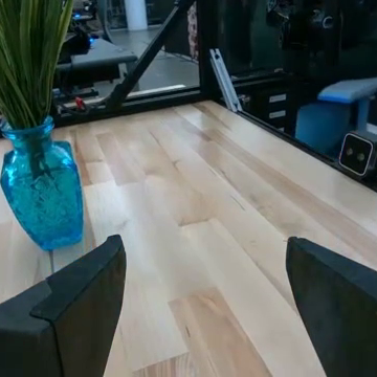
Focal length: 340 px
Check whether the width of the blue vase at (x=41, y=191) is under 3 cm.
no
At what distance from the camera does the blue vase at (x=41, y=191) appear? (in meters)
0.310
